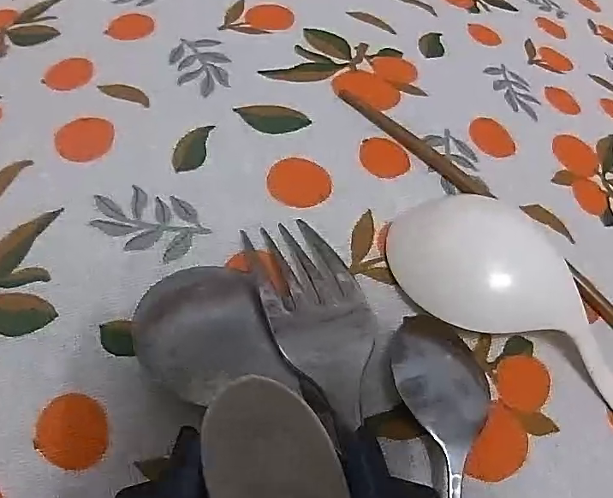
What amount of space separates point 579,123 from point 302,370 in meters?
0.190

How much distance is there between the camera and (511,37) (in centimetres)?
25.6

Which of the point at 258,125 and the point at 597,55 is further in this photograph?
the point at 597,55

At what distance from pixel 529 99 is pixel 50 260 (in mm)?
213

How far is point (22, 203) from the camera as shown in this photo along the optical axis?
0.157 metres

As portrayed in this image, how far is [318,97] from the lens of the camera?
201mm

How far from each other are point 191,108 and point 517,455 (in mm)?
162

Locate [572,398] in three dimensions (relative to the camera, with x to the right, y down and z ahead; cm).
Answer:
(8.8, 4.6, 15.2)

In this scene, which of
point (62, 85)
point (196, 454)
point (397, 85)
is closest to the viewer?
point (196, 454)

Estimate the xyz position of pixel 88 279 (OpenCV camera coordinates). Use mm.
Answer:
(-65, 8, 147)

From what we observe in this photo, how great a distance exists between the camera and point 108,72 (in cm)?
19.3

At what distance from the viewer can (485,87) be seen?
22.4cm

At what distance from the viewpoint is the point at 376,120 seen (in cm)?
19.7

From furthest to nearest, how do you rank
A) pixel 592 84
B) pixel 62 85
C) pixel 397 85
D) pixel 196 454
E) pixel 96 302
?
pixel 592 84, pixel 397 85, pixel 62 85, pixel 96 302, pixel 196 454

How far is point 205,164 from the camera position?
175 millimetres

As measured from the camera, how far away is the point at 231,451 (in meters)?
0.114

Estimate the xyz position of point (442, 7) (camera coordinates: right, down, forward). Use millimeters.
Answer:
(74, -132, 257)

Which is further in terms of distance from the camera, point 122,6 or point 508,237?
point 122,6

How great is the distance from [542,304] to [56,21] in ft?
0.756

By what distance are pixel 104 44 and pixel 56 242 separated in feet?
0.331

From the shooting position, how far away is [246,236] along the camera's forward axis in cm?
16.3

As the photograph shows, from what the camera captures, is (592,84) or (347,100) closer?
(347,100)

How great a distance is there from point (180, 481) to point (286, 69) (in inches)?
6.49
